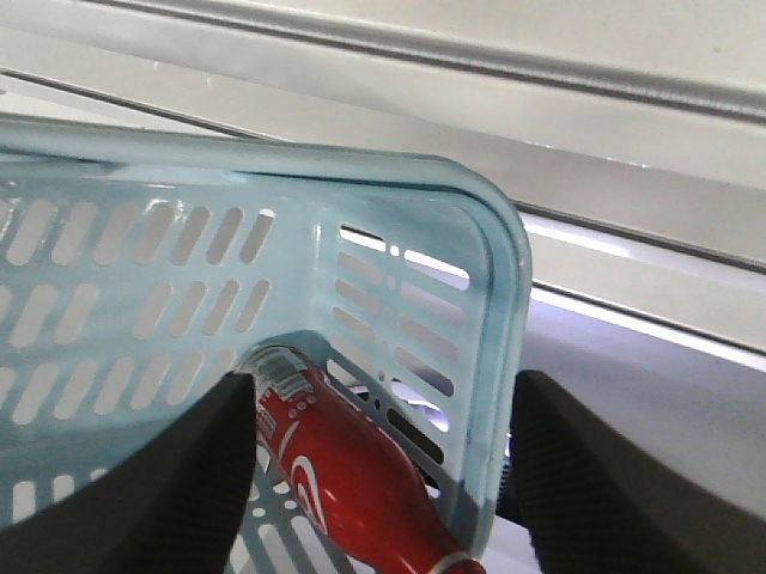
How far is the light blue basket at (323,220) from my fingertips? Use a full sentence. The distance from the fingertips to the light blue basket at (323,220) is 22 cm.
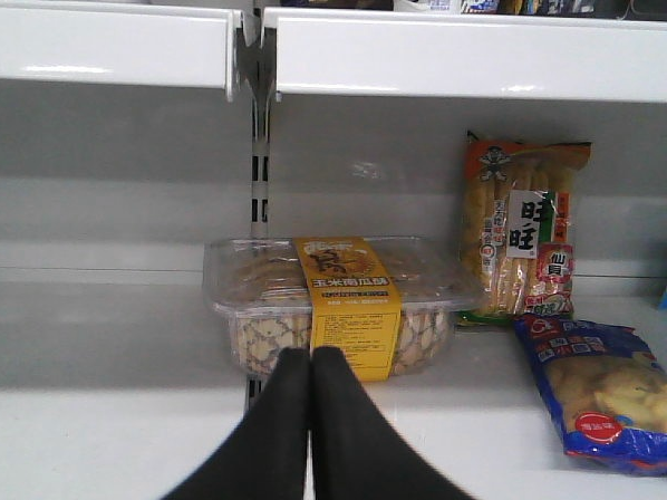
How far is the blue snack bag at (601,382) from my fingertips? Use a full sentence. The distance from the fingertips to the blue snack bag at (601,382) is 40 cm.
